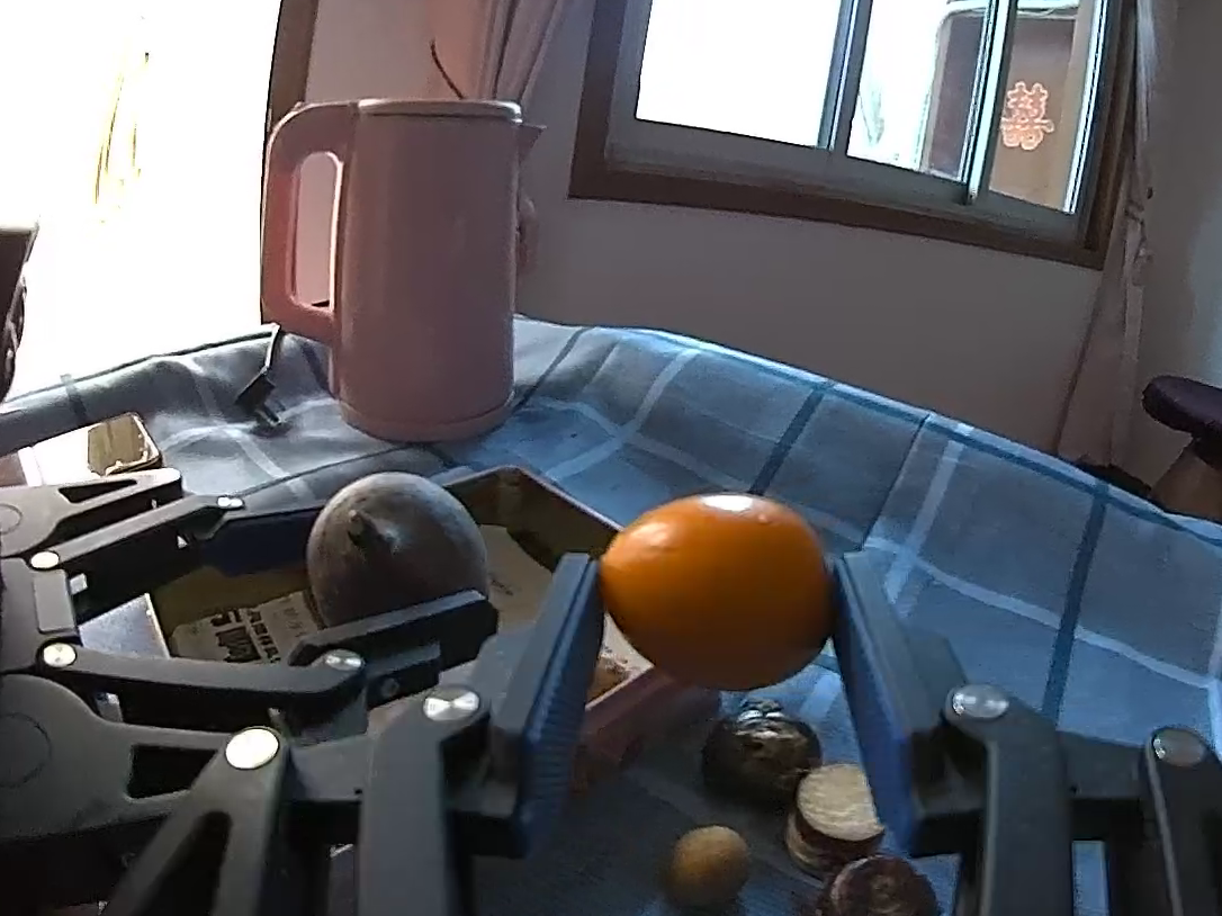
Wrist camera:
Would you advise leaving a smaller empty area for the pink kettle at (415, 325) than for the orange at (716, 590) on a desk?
no
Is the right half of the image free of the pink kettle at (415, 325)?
yes
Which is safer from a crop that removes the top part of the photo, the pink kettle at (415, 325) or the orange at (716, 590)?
the orange
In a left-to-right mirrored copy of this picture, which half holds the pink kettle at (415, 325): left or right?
right
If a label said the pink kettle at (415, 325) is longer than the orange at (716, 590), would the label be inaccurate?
no
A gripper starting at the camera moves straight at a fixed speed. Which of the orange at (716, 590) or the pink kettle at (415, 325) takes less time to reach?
the orange
